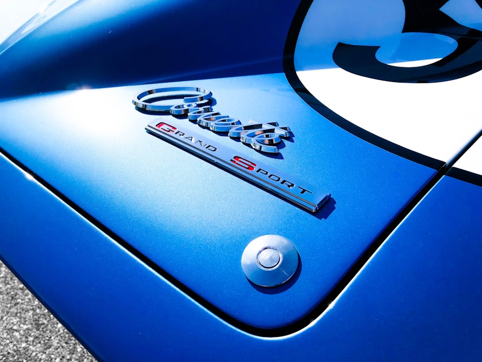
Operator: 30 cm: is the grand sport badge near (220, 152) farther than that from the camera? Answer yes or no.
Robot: yes
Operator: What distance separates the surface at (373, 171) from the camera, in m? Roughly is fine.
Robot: 0.47 m
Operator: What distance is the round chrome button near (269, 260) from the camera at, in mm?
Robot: 418 mm
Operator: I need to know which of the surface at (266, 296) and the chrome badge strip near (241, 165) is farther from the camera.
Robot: the chrome badge strip near (241, 165)
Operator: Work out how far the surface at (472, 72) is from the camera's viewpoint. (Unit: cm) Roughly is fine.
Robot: 53 cm
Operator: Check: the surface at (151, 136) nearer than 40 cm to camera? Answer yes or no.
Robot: no
